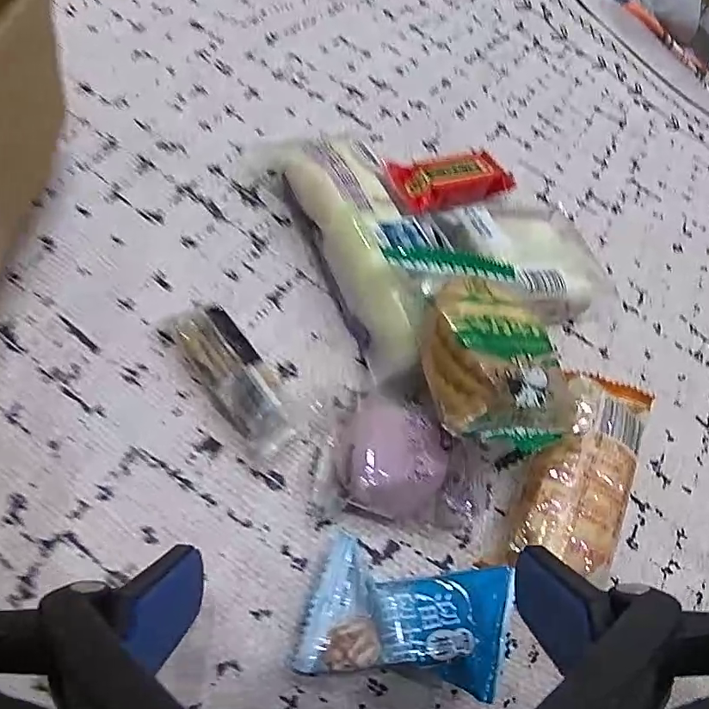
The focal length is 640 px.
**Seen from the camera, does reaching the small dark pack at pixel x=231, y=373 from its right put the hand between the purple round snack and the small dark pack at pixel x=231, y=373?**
yes

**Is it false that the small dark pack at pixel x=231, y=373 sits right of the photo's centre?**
yes

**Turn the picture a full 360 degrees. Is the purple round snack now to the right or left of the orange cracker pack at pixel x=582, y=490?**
left

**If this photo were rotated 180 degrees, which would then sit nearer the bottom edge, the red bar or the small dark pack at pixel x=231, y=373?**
the red bar

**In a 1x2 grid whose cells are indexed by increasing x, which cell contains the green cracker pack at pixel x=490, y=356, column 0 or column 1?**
column 1

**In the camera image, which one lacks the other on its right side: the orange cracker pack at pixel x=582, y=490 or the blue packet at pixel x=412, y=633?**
the orange cracker pack

